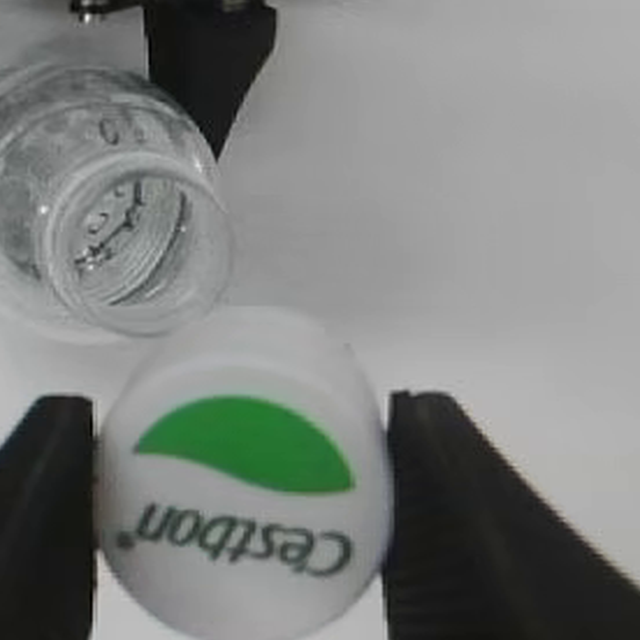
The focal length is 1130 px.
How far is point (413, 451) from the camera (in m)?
0.104
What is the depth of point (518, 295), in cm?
40.1
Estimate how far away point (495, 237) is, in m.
0.396
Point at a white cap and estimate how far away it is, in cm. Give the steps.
Pixel: (242, 460)
Endpoints: (98, 476), (390, 476)
Size in the image = 390 − 98 = 292 px
Real size ≈ 2.9 cm
Distance = focal length × real size ÷ size in the image = 1130 × 2.9 ÷ 292 = 11.2 cm
